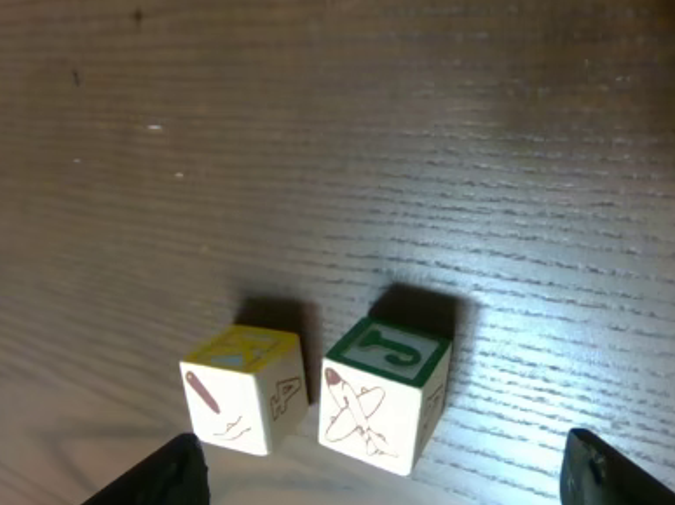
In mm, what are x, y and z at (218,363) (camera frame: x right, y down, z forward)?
(-37, 35, 181)

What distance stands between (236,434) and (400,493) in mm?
63

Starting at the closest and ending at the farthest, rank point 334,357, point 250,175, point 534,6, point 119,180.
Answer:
point 534,6 → point 334,357 → point 250,175 → point 119,180

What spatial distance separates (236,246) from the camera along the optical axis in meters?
0.197

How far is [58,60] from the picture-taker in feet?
0.686

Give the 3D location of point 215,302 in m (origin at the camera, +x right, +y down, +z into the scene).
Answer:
(-0.044, 0.018, 0.210)

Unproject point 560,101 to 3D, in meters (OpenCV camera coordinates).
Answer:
(0.054, -0.036, 0.134)

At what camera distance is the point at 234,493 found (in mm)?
240

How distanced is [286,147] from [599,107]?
0.089 m

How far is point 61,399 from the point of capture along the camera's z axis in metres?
0.280

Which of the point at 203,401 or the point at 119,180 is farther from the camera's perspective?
the point at 119,180

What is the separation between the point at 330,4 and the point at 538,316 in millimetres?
102

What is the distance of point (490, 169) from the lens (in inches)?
5.79

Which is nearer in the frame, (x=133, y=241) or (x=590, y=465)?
(x=590, y=465)

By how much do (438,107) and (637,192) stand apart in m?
0.054

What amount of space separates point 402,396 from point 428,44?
91 millimetres

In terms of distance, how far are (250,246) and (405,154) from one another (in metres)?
0.065

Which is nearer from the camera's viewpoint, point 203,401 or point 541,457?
point 541,457

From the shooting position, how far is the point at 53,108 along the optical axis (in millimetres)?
219

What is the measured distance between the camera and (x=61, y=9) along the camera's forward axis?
0.201 metres

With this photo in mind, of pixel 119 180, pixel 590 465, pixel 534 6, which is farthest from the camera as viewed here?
pixel 119 180

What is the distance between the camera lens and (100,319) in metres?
0.246

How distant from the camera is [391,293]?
17.3 centimetres
